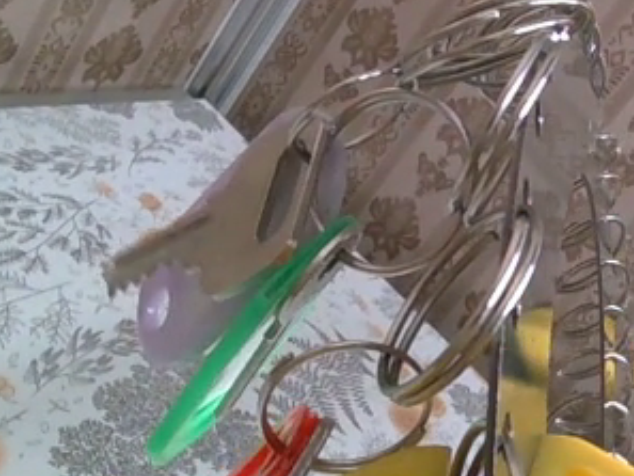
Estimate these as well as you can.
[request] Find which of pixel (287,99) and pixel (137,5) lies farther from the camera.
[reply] pixel (287,99)
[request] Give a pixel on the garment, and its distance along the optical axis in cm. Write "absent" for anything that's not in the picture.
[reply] absent
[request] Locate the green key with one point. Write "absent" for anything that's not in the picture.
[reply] (240,355)
